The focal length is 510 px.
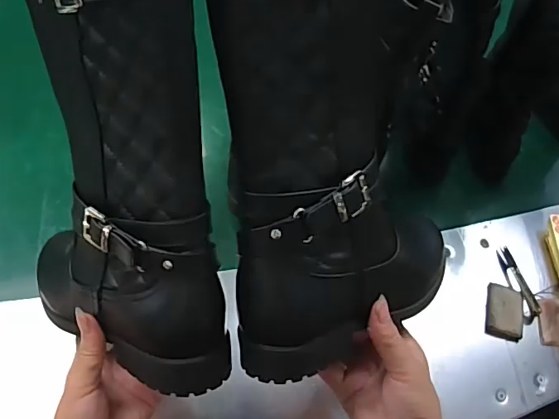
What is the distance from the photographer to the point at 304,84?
0.281 meters

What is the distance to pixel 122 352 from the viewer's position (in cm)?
31.3

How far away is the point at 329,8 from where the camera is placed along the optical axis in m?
0.274

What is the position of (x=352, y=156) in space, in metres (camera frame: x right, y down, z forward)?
(0.046, -0.032, 0.316)

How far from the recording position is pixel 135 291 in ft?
0.986

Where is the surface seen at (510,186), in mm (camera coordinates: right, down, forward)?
(365, -34, 734)

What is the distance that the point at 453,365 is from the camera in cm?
51.6

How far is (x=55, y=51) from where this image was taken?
11.16 inches

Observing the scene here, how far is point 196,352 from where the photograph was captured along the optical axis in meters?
0.295

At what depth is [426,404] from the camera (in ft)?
1.084

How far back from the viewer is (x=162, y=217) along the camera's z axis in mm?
286
